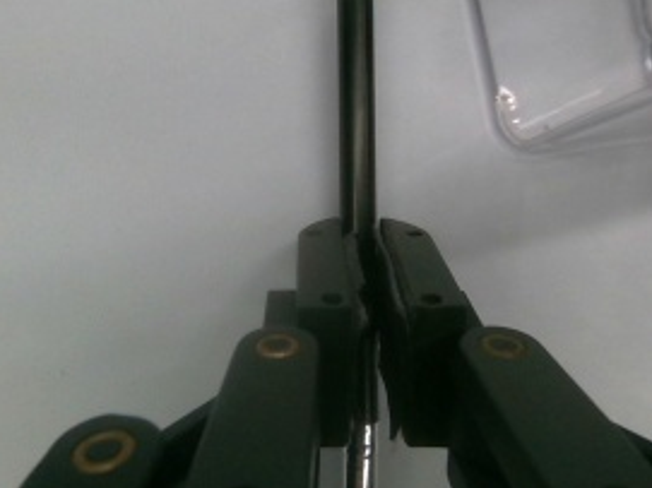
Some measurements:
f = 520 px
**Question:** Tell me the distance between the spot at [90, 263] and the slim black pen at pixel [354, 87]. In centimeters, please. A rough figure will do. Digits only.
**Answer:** 7

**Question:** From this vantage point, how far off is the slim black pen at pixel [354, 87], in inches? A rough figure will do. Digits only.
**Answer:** 4

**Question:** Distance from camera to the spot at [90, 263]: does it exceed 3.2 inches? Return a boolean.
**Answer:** True

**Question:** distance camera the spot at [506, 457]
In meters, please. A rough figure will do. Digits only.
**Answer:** 0.06

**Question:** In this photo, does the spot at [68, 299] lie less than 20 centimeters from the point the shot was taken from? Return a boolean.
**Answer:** True

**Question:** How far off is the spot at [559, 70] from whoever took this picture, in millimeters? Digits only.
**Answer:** 124

